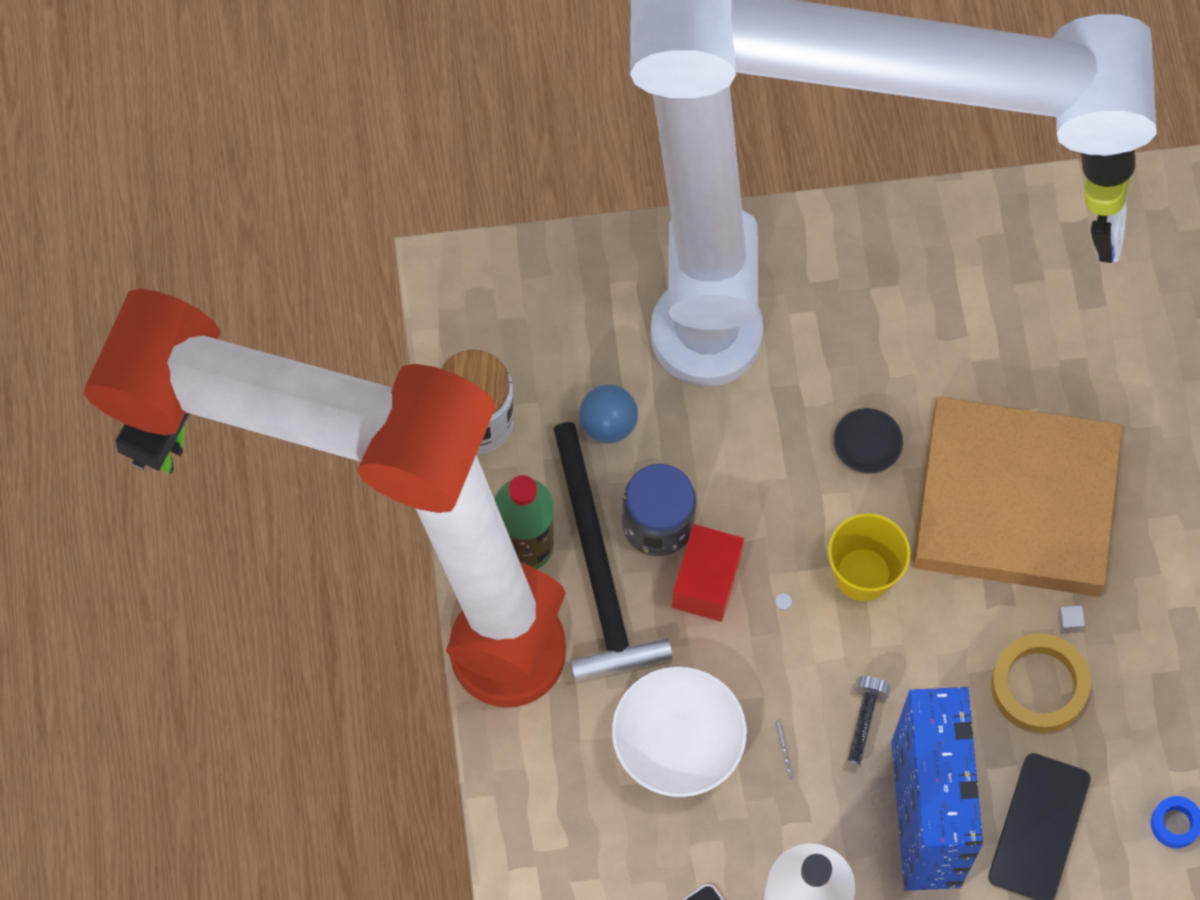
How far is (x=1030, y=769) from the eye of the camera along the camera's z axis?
3.48 m

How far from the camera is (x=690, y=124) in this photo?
3084 millimetres

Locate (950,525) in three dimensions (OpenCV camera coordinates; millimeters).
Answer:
(388, 84, 3551)

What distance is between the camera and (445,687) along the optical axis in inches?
172.95

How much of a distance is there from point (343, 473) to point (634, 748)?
113.0 cm

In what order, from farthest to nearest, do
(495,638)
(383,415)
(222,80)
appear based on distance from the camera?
(222,80) > (495,638) > (383,415)

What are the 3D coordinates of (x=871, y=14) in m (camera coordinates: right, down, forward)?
(0.256, -0.411, 3.024)

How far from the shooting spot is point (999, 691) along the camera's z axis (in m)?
3.50

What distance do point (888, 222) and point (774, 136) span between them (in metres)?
0.99

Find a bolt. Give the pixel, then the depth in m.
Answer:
[866,712], 3.488 m

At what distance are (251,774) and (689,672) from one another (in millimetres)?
1051

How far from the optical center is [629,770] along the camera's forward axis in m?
3.44

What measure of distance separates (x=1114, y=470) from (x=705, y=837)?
2.026ft

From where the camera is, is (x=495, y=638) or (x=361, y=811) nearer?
(x=495, y=638)

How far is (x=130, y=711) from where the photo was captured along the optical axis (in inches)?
172.30

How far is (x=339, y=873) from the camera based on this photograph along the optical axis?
14.107 feet

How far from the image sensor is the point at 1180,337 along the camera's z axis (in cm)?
367.6

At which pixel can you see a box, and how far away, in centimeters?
(1018, 496), 356.4 centimeters

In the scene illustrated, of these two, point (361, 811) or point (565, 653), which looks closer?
point (565, 653)
